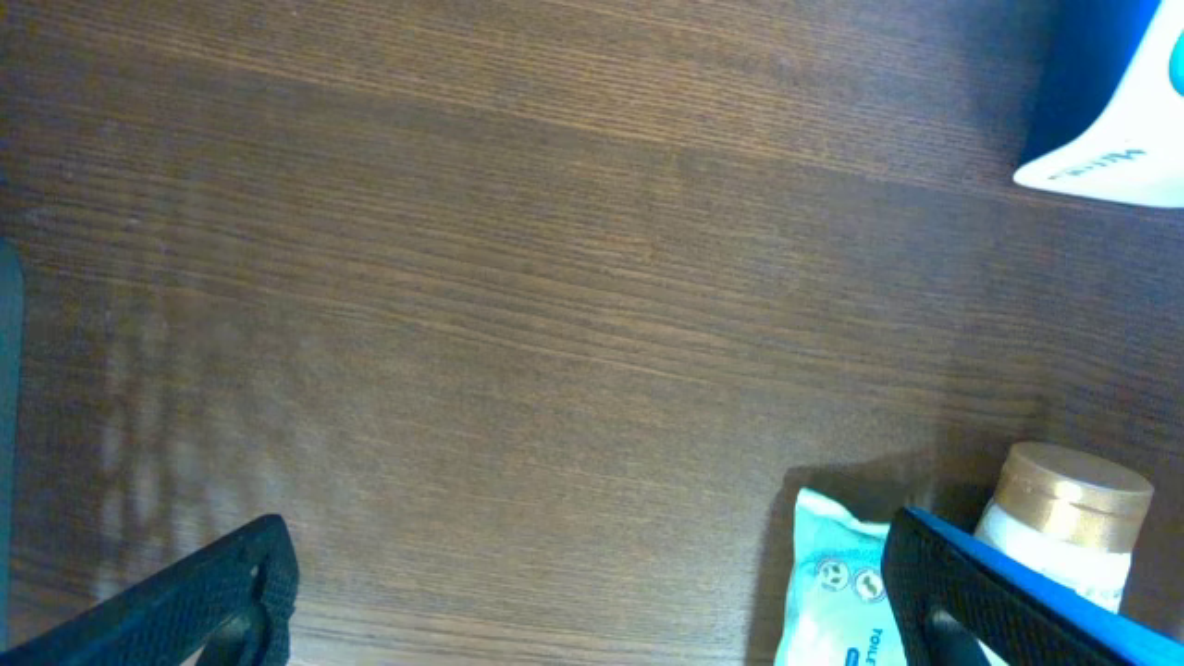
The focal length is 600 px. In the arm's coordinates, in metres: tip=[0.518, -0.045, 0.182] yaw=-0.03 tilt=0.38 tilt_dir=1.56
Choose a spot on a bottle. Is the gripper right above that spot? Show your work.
Bottle: at (1070, 502)
Where the gripper would land: (593, 373)
Error right in the image: about 0.193 m
Error up in the image: about -0.042 m
Image right, in the arm's axes = (cos(yaw), sin(yaw)) = (cos(-0.03), sin(-0.03)) = (1.000, -0.030)
Image up, in the arm's axes = (-sin(yaw), cos(yaw)) = (0.030, 1.000)
Move = error right * image right + error up * image up = 0.193 * (1.000, -0.030) + (-0.042) * (0.030, 1.000) = (0.192, -0.048) m
Goal = tip + move = (0.518, -0.045) + (0.192, -0.048) = (0.710, -0.093) m
Distance to move = sqrt(0.192^2 + (-0.048)^2) = 0.198 m
Lined up (within 0.02 m)? 0.198 >= 0.02, so no
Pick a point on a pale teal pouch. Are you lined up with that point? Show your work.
Pale teal pouch: at (840, 626)
Where the gripper would land: (593, 373)
Error right in the image: about 0.112 m
Error up in the image: about -0.109 m
Image right, in the arm's axes = (cos(yaw), sin(yaw)) = (cos(-0.03), sin(-0.03)) = (1.000, -0.030)
Image up, in the arm's axes = (-sin(yaw), cos(yaw)) = (0.030, 1.000)
Move = error right * image right + error up * image up = 0.112 * (1.000, -0.030) + (-0.109) * (0.030, 1.000) = (0.109, -0.112) m
Goal = tip + move = (0.518, -0.045) + (0.109, -0.112) = (0.627, -0.157) m
Distance to move = sqrt(0.109^2 + (-0.112)^2) = 0.156 m
Lined up (within 0.02 m)? 0.156 >= 0.02, so no
